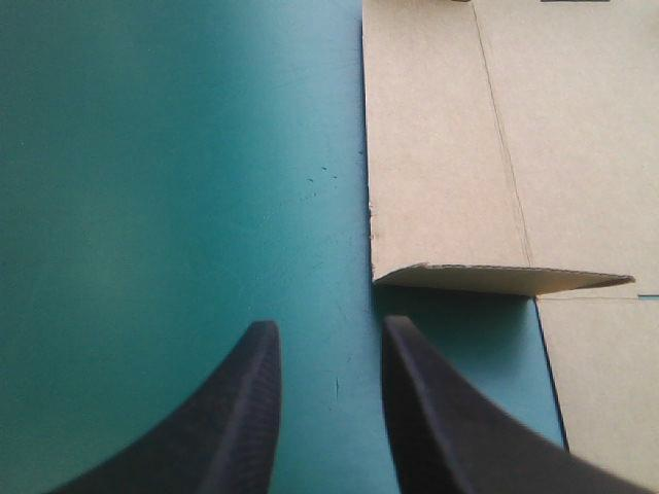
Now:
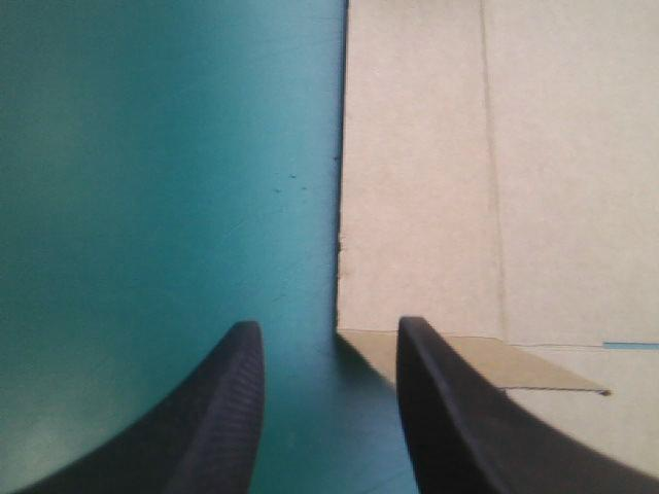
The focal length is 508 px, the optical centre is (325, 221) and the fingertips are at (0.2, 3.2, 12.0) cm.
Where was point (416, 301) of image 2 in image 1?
[445, 257]
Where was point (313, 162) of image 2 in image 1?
[341, 156]
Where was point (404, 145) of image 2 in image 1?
[422, 134]
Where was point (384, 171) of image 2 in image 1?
[405, 154]
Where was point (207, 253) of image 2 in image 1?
[252, 231]
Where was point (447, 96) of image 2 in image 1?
[456, 97]
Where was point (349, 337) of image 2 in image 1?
[385, 280]
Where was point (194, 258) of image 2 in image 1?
[240, 236]
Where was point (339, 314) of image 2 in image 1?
[373, 267]
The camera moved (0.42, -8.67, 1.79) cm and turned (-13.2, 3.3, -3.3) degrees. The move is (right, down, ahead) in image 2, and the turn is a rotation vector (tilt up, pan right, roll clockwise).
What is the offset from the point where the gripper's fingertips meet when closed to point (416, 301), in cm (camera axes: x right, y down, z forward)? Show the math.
Match in image 1: (445, 257)
Lens distortion: small
Without the rotation = (445, 257) rotated by (13.2, -3.3, 3.3) degrees = (416, 146)
Disparity in y = 146 - 301 = -155 px
Pixels from centre = 146 - 221 = -75 px
Depth = (focal length · move down - pixels from centre · move ahead) / disparity = (508 · (-8.67) - (-75) · 1.79) / (-155) = (-4404.36 - (-134.25)) / (-155) = -4270.11 / (-155) = 27.5 cm
Right of the camera = (x - centre x) · depth / focal length = (416 - 325) · 27.5 / 508 = 4.9 cm
Down from the camera = (y - centre y) · depth / focal length = (301 - 221) · 27.5 / 508 = 4.3 cm
Offset = (right, down, depth) - fingertips = (4.9, 4.3, 27.5) - (0.2, 3.2, 12.0) = (4.7, 1.1, 15.5) cm
Is that point where the fingertips would close? no
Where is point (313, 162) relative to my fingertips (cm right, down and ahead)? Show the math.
Match in image 1: (341, 156)
Lens distortion: small
Without the rotation = (341, 156) rotated by (13.2, -3.3, 3.3) degrees = (319, 31)
Disparity in y = 31 - 162 = -131 px
Pixels from centre = 31 - 221 = -190 px
Depth = (focal length · move down - pixels from centre · move ahead) / disparity = (508 · (-8.67) - (-190) · 1.79) / (-131) = (-4404.36 - (-340.1)) / (-131) = -4064.26 / (-131) = 31.0 cm
Right of the camera = (x - centre x) · depth / focal length = (313 - 325) · 31.0 / 508 = -0.7 cm
Down from the camera = (y - centre y) · depth / focal length = (162 - 221) · 31.0 / 508 = -3.6 cm
Offset = (right, down, depth) - fingertips = (-0.7, -3.6, 31.0) - (0.2, 3.2, 12.0) = (-0.9, -6.8, 19.0) cm
Is that point where the fingertips would close? no
